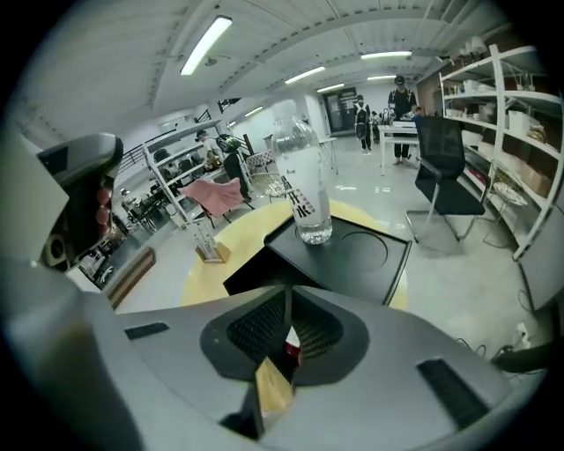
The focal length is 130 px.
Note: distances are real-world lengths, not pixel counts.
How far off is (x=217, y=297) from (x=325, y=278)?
273 millimetres

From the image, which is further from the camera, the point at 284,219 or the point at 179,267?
the point at 179,267

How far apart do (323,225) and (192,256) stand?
2.232 meters

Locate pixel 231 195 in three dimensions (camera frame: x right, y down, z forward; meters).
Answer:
(-0.788, -0.388, 1.845)

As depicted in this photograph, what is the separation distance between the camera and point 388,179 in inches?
69.77

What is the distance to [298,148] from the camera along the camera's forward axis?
5.86 inches

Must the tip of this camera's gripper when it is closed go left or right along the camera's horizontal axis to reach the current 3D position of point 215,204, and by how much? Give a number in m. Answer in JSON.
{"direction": "left", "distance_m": 0.955}

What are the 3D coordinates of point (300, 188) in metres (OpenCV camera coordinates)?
(0.021, -0.044, 0.171)

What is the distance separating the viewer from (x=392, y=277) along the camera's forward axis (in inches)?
5.88

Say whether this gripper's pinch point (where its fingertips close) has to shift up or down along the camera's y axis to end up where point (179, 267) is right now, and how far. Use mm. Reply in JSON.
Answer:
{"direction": "down", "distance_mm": 659}

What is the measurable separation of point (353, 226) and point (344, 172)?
2.615 m

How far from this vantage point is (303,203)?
186 mm

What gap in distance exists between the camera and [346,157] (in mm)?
3073

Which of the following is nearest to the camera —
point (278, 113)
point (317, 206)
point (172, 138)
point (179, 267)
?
point (278, 113)

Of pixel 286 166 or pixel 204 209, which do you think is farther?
pixel 204 209

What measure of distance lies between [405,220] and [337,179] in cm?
142.2

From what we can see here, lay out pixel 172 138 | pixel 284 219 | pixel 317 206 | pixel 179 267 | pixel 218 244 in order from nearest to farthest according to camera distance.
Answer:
1. pixel 317 206
2. pixel 218 244
3. pixel 284 219
4. pixel 179 267
5. pixel 172 138

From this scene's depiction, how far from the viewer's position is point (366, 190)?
5.662 feet

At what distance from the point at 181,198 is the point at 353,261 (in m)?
3.107

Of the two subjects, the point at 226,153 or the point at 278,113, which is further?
the point at 226,153

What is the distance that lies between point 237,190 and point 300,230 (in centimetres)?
193.8

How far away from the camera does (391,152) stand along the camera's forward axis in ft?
8.453

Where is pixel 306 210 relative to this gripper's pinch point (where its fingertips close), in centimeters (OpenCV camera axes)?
(3.8, -6.9, 8.8)

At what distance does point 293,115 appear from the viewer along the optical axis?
0.138 meters

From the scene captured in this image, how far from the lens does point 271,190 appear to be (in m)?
1.366

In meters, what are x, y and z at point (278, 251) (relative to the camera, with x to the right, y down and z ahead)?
(-0.012, 0.058, 0.252)

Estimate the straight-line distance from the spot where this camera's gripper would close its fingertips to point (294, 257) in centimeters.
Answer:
12.6
